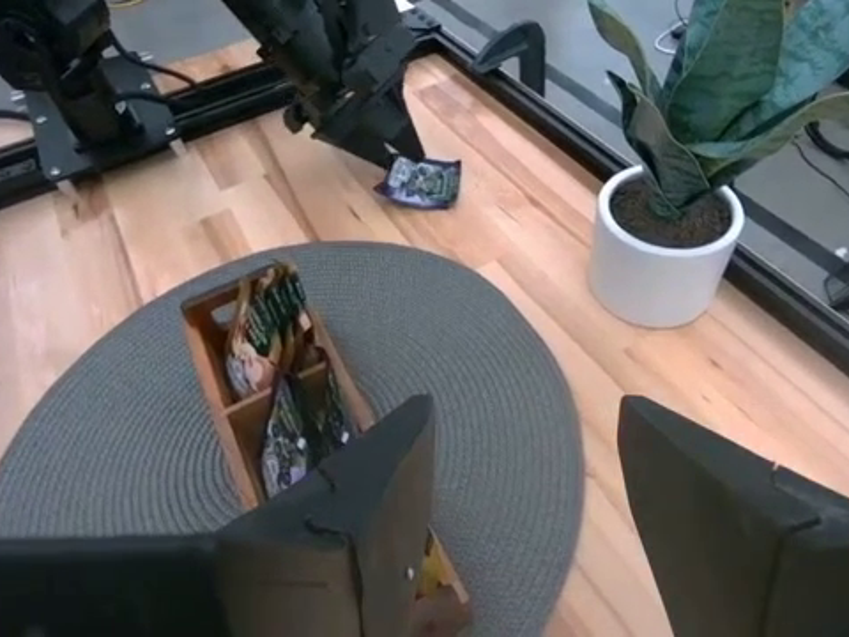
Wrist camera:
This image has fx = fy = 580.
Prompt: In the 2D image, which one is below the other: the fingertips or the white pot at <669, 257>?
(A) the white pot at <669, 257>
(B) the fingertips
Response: B

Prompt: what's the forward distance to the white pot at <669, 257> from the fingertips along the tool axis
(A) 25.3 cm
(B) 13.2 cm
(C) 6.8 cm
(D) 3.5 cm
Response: A

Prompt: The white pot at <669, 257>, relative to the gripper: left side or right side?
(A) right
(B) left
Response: A

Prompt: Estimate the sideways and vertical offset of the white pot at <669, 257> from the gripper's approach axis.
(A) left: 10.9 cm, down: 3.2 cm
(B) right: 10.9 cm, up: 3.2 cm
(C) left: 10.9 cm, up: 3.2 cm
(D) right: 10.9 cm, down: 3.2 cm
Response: D

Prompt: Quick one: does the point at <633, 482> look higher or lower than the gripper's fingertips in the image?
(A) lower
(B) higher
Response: A

